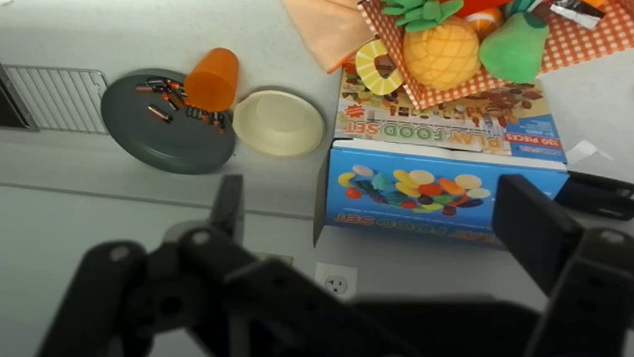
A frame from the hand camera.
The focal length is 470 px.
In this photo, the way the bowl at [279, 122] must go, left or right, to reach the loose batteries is left.
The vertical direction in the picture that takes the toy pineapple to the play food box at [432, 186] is down.
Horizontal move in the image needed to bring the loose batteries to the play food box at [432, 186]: right.
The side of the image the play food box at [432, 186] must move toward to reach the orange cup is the left.
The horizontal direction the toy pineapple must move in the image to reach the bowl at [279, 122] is left.
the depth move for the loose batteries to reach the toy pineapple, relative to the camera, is closer
